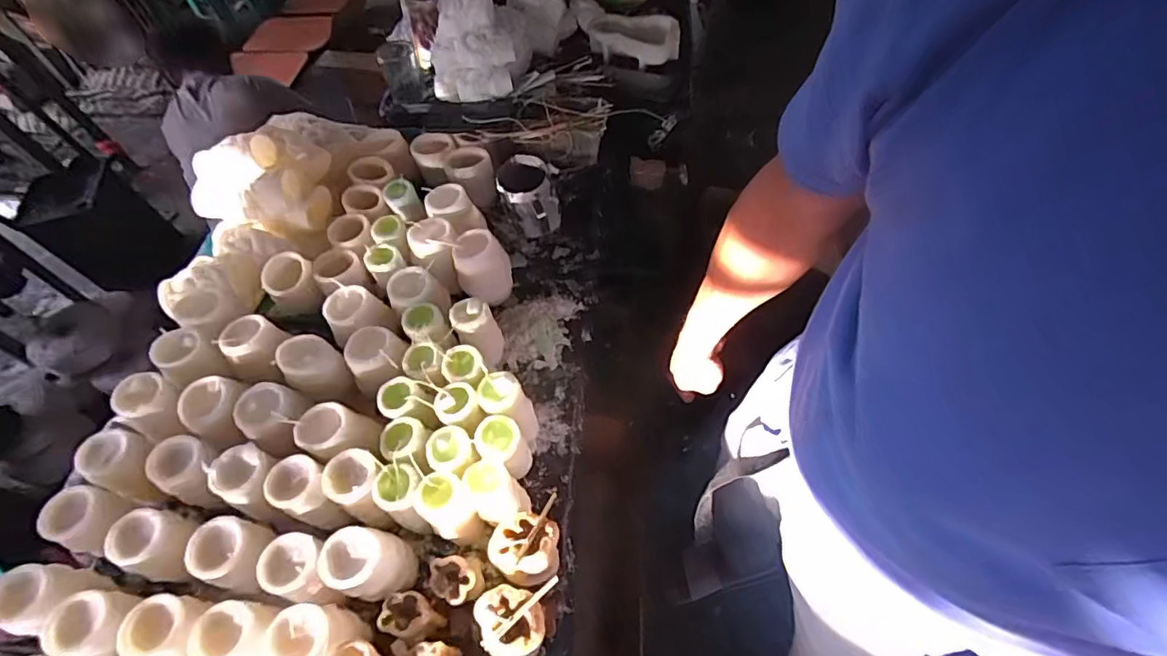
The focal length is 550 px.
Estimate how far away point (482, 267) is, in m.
0.78
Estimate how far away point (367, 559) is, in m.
0.56
